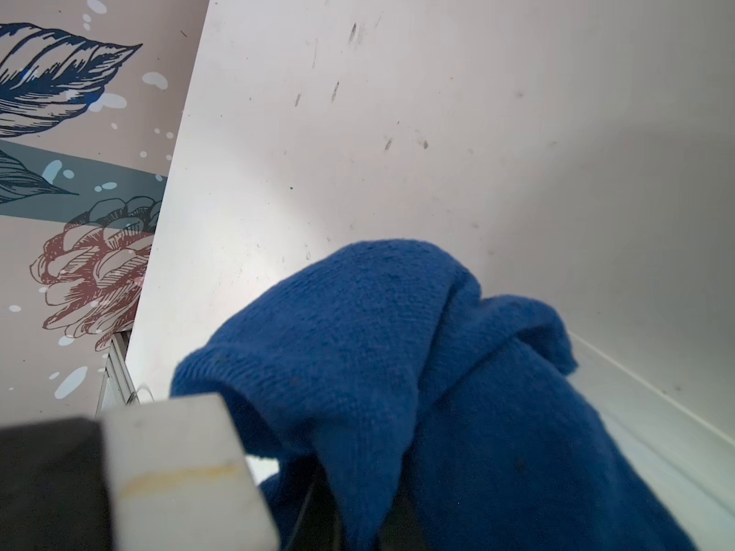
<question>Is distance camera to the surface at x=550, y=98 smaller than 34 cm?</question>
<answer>Yes</answer>
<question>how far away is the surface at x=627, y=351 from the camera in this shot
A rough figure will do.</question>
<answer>13 cm</answer>
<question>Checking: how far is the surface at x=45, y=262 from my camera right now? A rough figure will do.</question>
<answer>39 cm</answer>
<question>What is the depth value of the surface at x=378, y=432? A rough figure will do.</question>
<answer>7 cm</answer>
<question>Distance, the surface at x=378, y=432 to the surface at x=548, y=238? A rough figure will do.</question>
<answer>12 cm</answer>
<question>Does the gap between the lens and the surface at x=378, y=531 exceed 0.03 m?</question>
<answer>Yes</answer>
